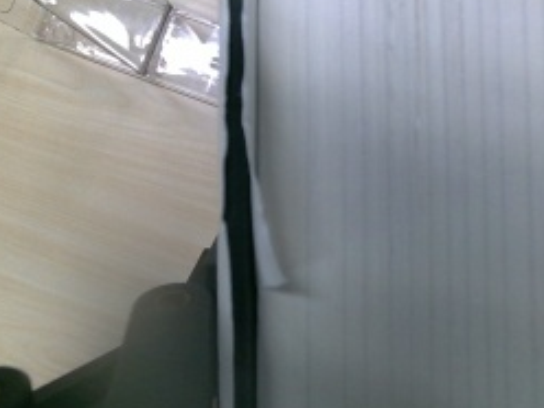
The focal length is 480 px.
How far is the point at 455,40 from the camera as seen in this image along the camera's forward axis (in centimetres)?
6.1

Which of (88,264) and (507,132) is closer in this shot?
(507,132)

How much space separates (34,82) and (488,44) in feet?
1.01

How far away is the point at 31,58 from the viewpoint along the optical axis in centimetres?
30.9

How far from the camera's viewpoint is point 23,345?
1.031 ft

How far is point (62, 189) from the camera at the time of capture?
309 millimetres

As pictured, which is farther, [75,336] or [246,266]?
[75,336]

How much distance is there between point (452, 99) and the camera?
0.06 metres

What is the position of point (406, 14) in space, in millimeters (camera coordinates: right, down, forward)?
(18, -25, 62)

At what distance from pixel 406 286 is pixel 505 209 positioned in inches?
0.66

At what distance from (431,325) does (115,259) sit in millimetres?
270

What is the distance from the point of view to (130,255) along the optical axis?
0.30 meters

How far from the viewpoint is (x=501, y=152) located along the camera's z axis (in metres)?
0.06

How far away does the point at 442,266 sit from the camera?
6.2cm

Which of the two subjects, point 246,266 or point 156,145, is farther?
point 156,145

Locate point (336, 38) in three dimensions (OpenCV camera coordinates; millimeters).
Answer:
(9, -22, 63)

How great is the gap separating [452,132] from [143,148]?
0.26 meters

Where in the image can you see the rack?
[99, 14]
